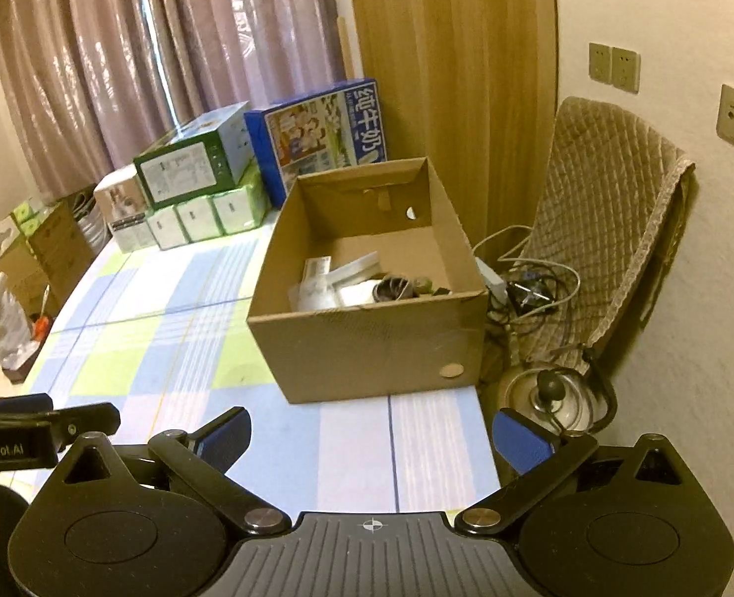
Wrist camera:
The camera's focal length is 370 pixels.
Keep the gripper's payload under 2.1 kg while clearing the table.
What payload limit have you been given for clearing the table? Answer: Under 2.1 kg
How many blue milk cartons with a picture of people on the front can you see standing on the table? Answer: There is one blue carton like that.
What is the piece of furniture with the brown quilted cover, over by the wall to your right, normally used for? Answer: It is a chair, which is normally used for sitting on.
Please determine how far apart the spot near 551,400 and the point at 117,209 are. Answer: My estimate is 93.4 cm.
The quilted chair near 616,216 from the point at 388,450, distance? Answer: I'd say 62.1 cm.
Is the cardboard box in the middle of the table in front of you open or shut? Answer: The cardboard box is open at the top.
